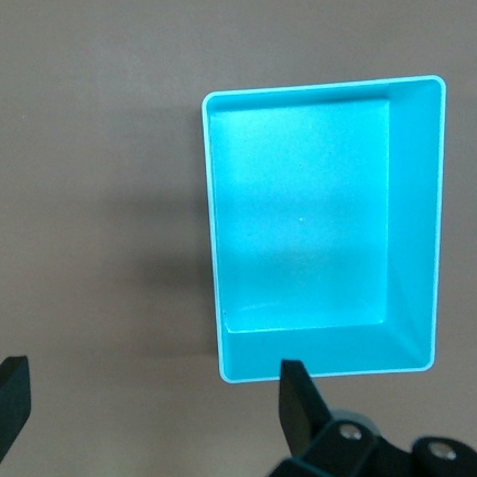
Based on this wrist cam shot, is the blue box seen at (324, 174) left of where the TCP is now? True or false?
false
With 0.2 m more along my pointing direction, would I still be short of the blue box? True or false?
true
In the gripper frame, what's the up/down move from the current aim to the blue box?
up by 0.067 m
